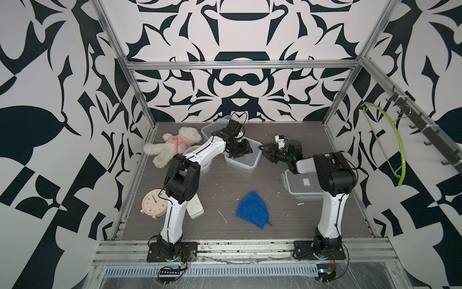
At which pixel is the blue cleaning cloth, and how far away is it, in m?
(252, 209), 0.832 m
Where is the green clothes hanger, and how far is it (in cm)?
(365, 110), 88.6 cm
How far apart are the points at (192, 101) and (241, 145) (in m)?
0.492
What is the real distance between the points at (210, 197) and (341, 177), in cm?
58.2
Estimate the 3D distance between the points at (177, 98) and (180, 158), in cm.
67.6
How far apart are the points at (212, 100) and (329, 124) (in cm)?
80.8
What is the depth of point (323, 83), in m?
1.056
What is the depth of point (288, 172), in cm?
99.0
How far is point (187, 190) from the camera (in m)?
0.541
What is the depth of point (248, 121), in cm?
125.9
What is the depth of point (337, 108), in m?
1.147
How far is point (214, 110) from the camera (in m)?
1.197
